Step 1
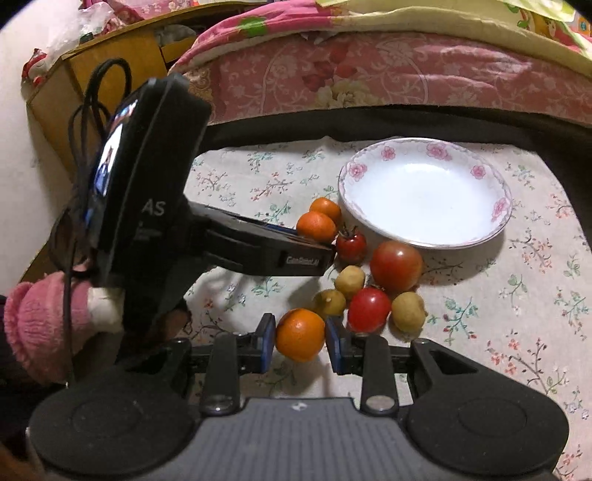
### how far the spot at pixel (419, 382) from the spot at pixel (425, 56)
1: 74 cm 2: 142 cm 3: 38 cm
3

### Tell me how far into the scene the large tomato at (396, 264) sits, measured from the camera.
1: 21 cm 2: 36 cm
1

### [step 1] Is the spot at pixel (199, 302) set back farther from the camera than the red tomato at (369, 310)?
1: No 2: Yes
2

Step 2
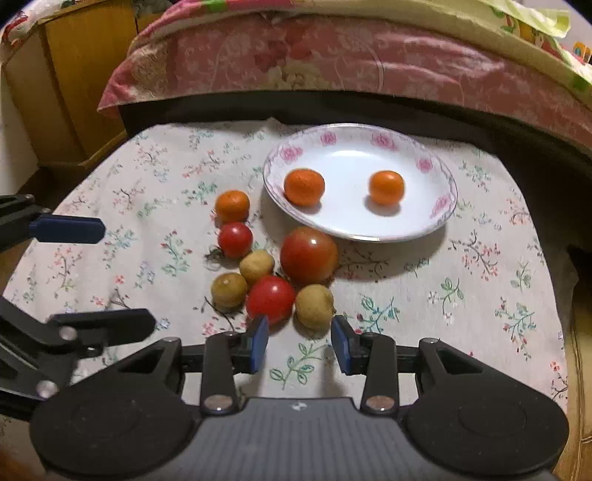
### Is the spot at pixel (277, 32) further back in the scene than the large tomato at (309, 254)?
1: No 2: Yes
2

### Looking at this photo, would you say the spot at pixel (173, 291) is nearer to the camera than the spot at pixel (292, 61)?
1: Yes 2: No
1

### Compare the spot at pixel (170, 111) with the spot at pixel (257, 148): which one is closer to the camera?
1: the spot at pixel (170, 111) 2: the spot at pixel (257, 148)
2

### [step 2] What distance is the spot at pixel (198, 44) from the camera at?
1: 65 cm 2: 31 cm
2

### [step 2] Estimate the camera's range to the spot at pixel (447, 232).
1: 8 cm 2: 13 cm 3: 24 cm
3

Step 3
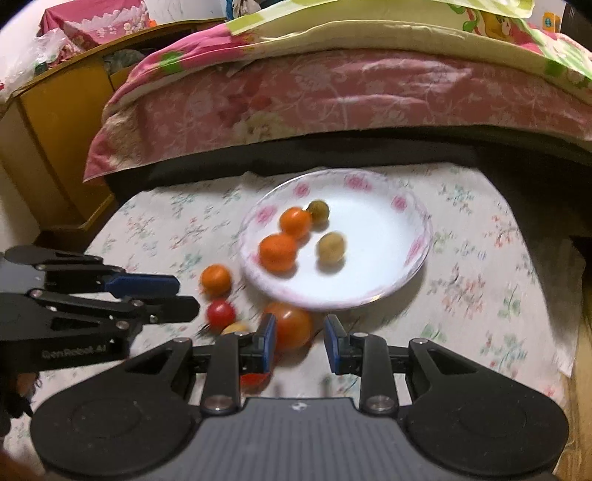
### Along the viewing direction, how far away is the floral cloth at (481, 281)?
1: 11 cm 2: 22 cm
2

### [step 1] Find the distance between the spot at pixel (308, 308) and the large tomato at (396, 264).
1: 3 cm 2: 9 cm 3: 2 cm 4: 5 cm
2

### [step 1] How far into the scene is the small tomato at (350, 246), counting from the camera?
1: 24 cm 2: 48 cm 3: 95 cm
1

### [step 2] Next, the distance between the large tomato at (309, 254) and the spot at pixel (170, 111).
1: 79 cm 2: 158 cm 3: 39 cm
3

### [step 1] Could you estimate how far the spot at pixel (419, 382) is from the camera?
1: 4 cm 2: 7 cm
2

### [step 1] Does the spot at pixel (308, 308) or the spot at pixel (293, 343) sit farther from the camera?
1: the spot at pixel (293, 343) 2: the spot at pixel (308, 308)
2

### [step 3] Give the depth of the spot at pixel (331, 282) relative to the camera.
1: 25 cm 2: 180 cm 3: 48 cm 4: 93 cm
1

